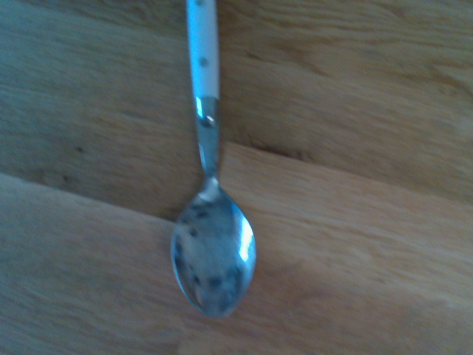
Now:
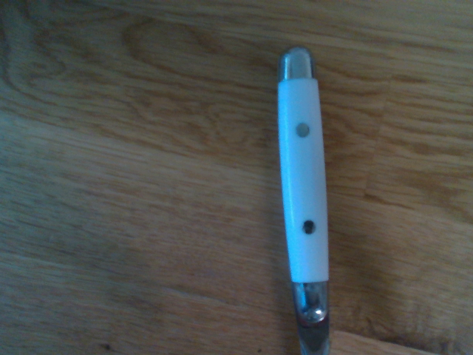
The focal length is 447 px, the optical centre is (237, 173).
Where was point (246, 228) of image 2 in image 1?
[170, 75]
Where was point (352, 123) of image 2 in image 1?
[242, 8]
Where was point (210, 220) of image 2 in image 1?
[147, 70]
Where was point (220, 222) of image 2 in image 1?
[153, 72]
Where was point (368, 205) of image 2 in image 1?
[250, 61]
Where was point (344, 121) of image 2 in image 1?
[237, 7]
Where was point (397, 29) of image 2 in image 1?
out of view
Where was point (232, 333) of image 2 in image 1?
[160, 141]
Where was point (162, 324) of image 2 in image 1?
[115, 135]
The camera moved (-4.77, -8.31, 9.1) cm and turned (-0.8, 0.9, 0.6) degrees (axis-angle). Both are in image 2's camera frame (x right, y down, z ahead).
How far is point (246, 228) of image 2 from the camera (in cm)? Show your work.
Match in image 1: (170, 75)
Lens distortion: small
Without the rotation = (170, 75) rotated by (0.8, -0.9, -0.6) degrees = (162, 69)
Disparity in y = 69 - 228 = -159 px
Pixels from centre = 69 - 173 = -104 px
Depth = (focal length × move down - pixels from centre × move ahead) / disparity = (447 × (-8.31) - (-104) × 9.1) / (-159) = (-3714.57 - (-946.4)) / (-159) = -2768.17 / (-159) = 17.4 cm
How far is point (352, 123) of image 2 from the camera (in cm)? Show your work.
Match in image 1: (242, 8)
Lens distortion: small
Without the rotation = (242, 8) rotated by (0.8, -0.9, -0.6) degrees = (233, 1)
Disparity in y = 1 - 123 = -122 px
Pixels from centre = 1 - 173 = -172 px
Depth = (focal length × move down - pixels from centre × move ahead) / disparity = (447 × (-8.31) - (-172) × 9.1) / (-122) = (-3714.57 - (-1565.2)) / (-122) = -2149.37 / (-122) = 17.6 cm
